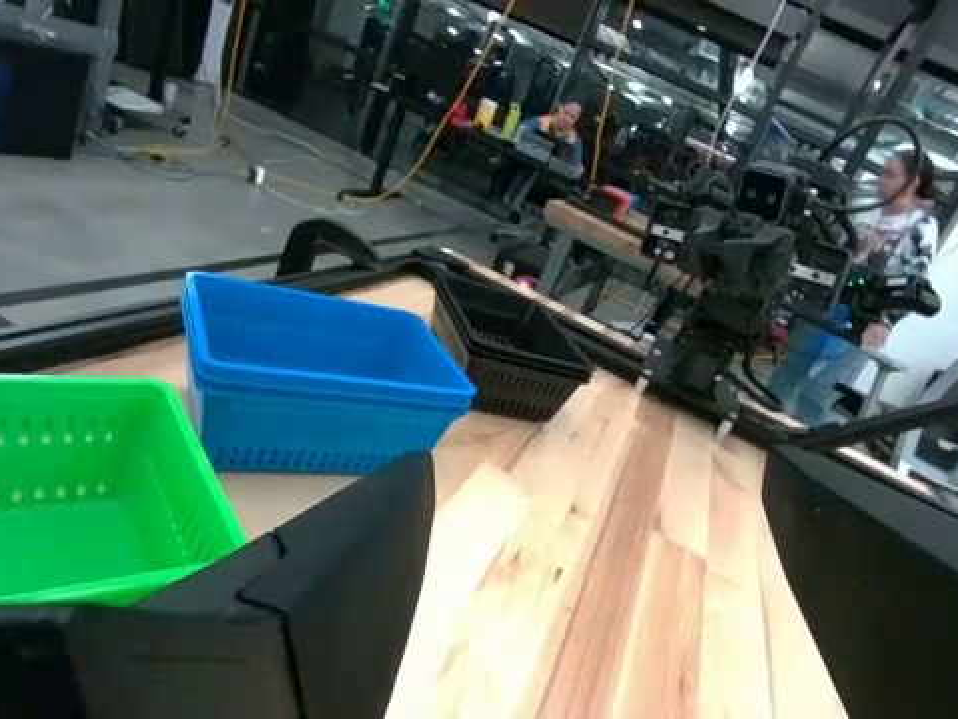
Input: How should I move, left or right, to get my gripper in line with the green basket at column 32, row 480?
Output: left
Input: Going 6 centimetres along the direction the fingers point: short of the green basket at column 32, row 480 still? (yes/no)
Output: yes
